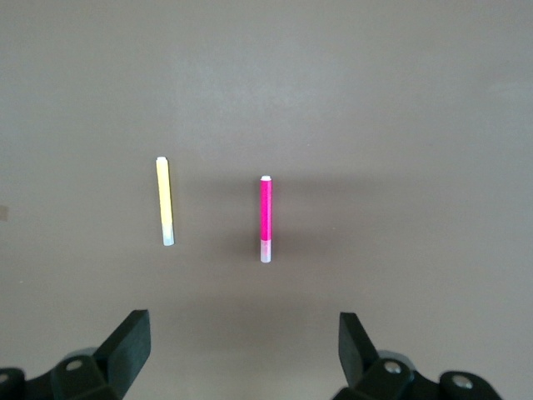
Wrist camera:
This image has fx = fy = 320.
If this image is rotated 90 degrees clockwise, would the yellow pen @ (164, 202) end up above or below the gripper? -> Above
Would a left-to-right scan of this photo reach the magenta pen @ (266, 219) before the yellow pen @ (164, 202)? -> No
